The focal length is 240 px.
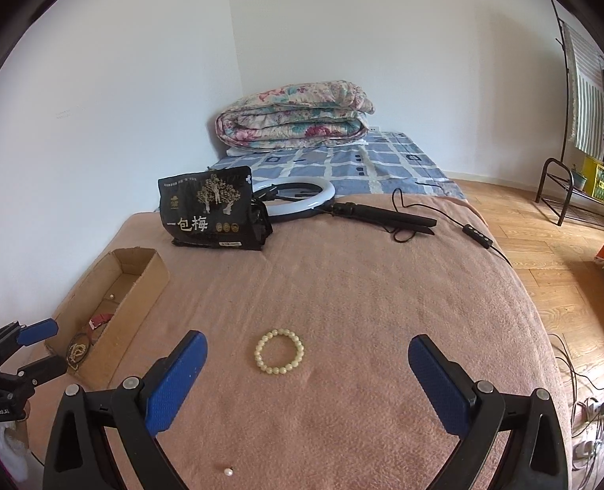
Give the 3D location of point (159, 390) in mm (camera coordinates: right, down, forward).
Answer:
(-49, 48, 61)

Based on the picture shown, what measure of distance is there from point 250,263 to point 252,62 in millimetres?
1489

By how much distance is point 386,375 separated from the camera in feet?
0.720

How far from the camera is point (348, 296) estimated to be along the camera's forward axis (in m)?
0.320

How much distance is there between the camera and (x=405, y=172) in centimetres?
73.5

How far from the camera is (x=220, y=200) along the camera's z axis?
42.1 centimetres

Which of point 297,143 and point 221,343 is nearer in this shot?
point 221,343

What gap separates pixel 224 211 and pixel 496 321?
0.470 meters

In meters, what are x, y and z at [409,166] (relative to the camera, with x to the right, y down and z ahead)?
(0.389, -0.294, 0.798)

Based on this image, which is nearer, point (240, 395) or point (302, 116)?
point (240, 395)

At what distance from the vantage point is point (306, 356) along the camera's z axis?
0.254 m

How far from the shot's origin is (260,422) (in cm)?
19.3

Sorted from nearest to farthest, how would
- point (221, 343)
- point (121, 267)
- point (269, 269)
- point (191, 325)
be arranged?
point (221, 343)
point (191, 325)
point (269, 269)
point (121, 267)

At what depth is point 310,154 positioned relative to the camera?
99.3cm

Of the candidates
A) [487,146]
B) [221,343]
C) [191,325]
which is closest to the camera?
[221,343]

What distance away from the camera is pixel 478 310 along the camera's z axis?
0.849ft

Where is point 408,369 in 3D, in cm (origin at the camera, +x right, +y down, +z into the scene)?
(11.6, 13.3, 22.0)

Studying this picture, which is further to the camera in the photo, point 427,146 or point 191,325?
point 427,146

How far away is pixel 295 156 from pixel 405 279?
81.5cm

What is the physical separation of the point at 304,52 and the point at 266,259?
4.703 feet

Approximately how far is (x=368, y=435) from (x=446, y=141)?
1.717 metres

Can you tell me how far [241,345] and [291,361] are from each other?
69mm

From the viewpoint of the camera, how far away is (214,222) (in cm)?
43.6
